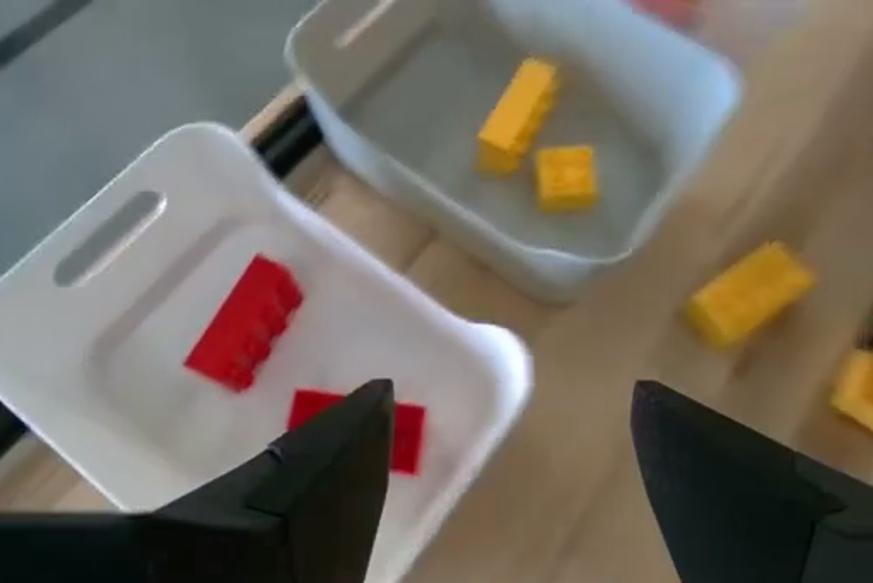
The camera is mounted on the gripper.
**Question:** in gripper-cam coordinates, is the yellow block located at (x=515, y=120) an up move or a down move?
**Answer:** up

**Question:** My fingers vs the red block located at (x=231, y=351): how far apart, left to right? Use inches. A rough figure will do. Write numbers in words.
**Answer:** left: five inches

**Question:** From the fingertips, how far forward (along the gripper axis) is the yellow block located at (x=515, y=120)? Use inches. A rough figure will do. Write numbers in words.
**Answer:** nine inches

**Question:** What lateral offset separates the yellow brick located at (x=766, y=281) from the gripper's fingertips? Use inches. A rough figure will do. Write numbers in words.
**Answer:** right: six inches

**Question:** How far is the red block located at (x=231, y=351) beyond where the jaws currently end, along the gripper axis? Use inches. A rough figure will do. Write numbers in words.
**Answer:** six inches

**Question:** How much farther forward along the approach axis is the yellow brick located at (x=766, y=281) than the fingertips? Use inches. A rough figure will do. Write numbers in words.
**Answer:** eight inches

